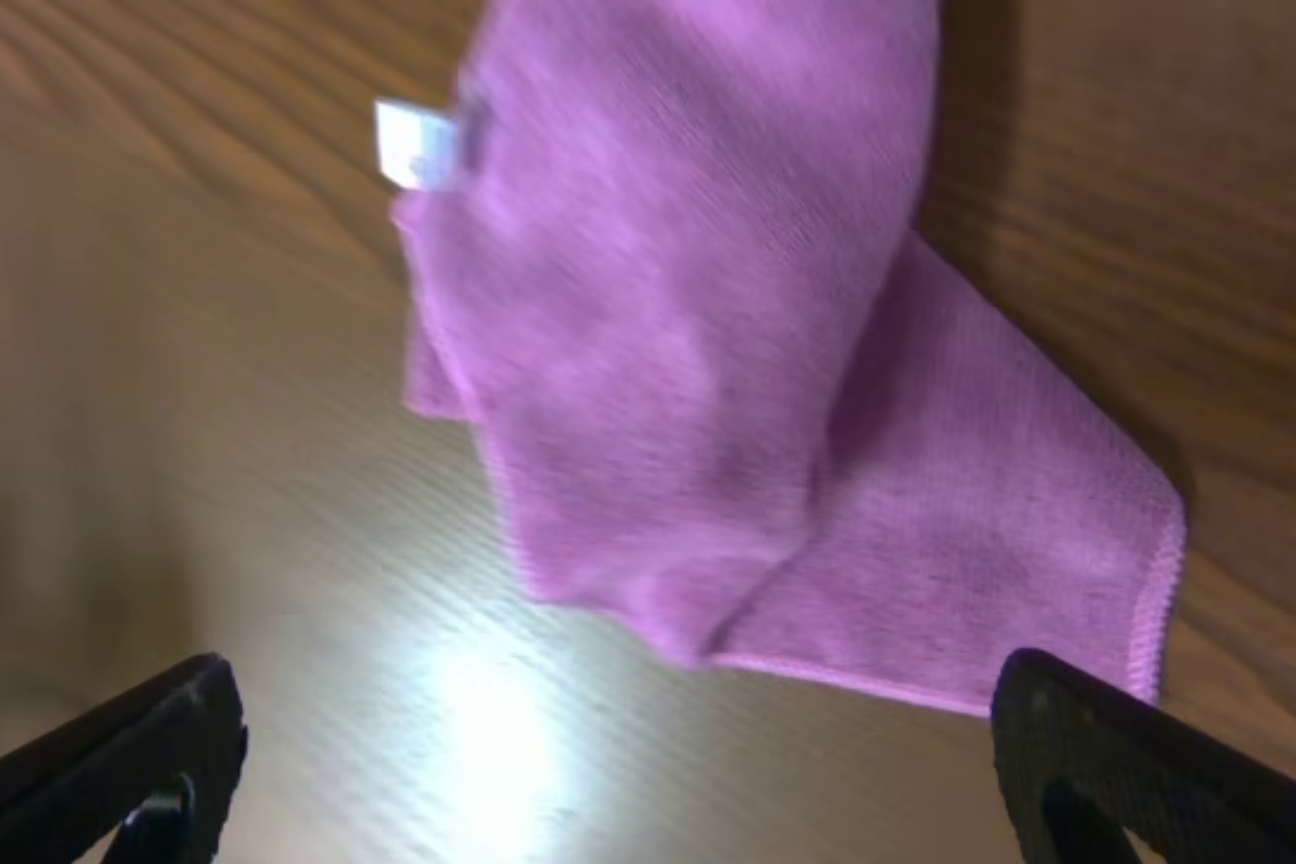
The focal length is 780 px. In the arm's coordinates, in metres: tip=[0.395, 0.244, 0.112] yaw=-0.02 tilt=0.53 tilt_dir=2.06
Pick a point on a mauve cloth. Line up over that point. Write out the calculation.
Mauve cloth: pixel (812, 478)
Spot straight below the gripper: (728, 573)
Gap right in the image ≈ 0.022 m
Gap up in the image ≈ 0.026 m
Image right, in the arm's axes = (cos(yaw), sin(yaw)) = (cos(-0.02), sin(-0.02)) = (1.000, -0.020)
Image up, in the arm's axes = (-sin(yaw), cos(yaw)) = (0.020, 1.000)
Move = gap right × image right + gap up × image up = 0.022 × (1.000, -0.020) + 0.026 × (0.020, 1.000) = (0.023, 0.026) m
Target = tip + move = (0.395, 0.244) + (0.023, 0.026) = (0.418, 0.270) m
Distance to move = √(0.023² + 0.026²) = 0.035 m
Lined up already (within 0.02 m)? 0.035 ≥ 0.02, so no
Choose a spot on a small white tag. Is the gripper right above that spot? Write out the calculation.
Small white tag: pixel (416, 133)
Spot straight below the gripper: (728, 573)
Gap right in the image ≈ -0.097 m
Gap up in the image ≈ 0.130 m
Image right, in the arm's axes = (cos(yaw), sin(yaw)) = (cos(-0.02), sin(-0.02)) = (1.000, -0.020)
Image up, in the arm's axes = (-sin(yaw), cos(yaw)) = (0.020, 1.000)
Move = gap right × image right + gap up × image up = -0.097 × (1.000, -0.020) + 0.130 × (0.020, 1.000) = (-0.094, 0.132) m
Target = tip + move = (0.395, 0.244) + (-0.094, 0.132) = (0.301, 0.376) m
Distance to move = √((-0.094)² + 0.132²) = 0.162 m
Lined up (within 0.02 m)? 0.162 ≥ 0.02, so no
